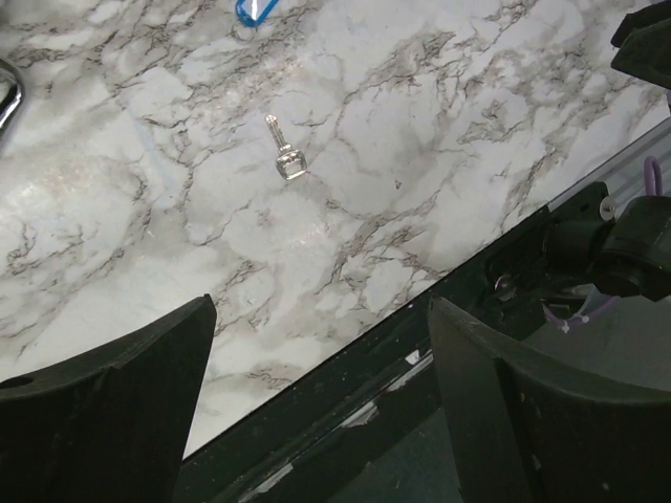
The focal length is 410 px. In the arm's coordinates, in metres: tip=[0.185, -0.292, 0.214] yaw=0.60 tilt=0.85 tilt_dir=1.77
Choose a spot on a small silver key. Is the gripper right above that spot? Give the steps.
Small silver key: pixel (289, 162)
Where the gripper would land: (228, 254)
Error right in the picture ≈ 0.052 m
Error up in the picture ≈ 0.075 m
Picture right, in the arm's axes = (cos(yaw), sin(yaw)) = (cos(0.60), sin(0.60)) = (0.825, 0.565)
Picture up, in the arm's axes = (-sin(yaw), cos(yaw)) = (-0.565, 0.825)
Move = error right × picture right + error up × picture up = 0.052 × (0.825, 0.565) + 0.075 × (-0.565, 0.825) = (0.001, 0.091) m
Target = tip + move = (0.185, -0.292) + (0.001, 0.091) = (0.186, -0.201) m
Length of the move = √(0.001² + 0.091²) = 0.091 m
Lined up (within 0.02 m)? 0.091 ≥ 0.02, so no
